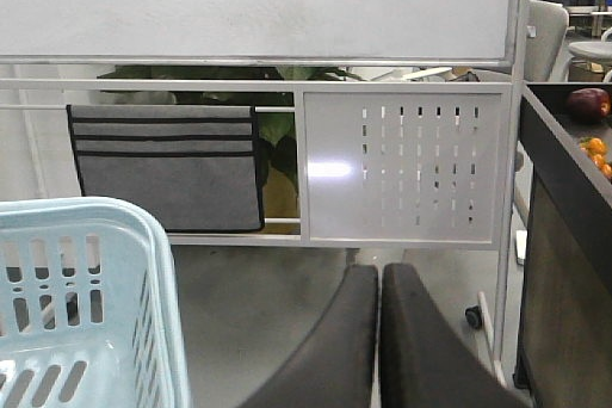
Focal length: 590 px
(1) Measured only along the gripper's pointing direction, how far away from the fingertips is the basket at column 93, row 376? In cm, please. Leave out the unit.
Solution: 25.8
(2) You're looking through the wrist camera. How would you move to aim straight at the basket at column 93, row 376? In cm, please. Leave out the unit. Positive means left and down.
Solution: (21.0, 23.8)
